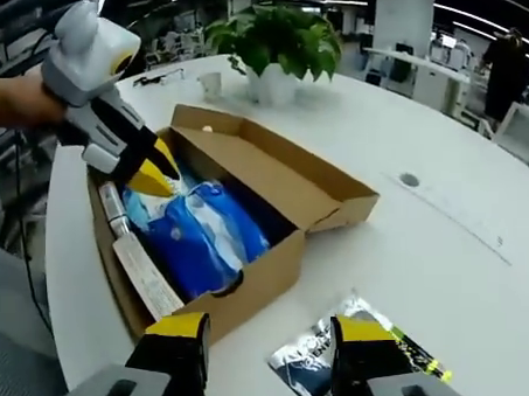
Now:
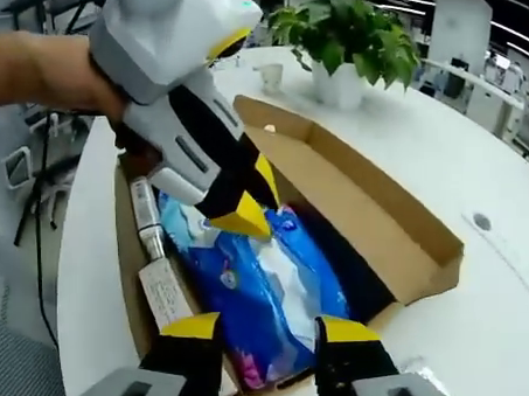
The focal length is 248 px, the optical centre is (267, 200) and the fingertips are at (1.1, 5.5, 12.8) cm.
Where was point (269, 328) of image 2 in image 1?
[206, 261]
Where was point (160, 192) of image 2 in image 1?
[123, 191]
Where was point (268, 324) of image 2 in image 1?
[205, 258]
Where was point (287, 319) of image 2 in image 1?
[219, 253]
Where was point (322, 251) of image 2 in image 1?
[244, 208]
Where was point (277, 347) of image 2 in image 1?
[215, 276]
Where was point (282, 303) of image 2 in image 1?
[214, 242]
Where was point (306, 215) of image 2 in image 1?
[231, 185]
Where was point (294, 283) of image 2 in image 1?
[222, 230]
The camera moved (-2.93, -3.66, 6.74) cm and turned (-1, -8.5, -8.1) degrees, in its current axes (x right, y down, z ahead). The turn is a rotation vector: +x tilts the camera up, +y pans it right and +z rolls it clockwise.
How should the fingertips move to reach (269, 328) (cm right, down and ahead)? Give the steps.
Same point in image 1: (206, 261)
Lens distortion: too large to triangulate
Depth ≈ 14.3 cm
Right of the camera ≈ 0.1 cm
Down from the camera ≈ 8.2 cm
From the fingertips = (right, down, depth) − fingertips = (0.1, 8.2, 14.3) − (1.1, 5.5, 12.8) = (-1.0, 2.7, 1.5) cm
If I closed now, would that point be between the fingertips? no
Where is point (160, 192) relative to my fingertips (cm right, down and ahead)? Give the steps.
Same point in image 1: (123, 191)
Lens distortion: too large to triangulate
Depth ≈ 29.7 cm
Right of the camera ≈ -13.7 cm
Down from the camera ≈ -1.0 cm
From the fingertips = (right, down, depth) − fingertips = (-13.7, -1.0, 29.7) − (1.1, 5.5, 12.8) = (-14.8, -6.5, 16.9) cm
If I closed now, would that point be between the fingertips? no
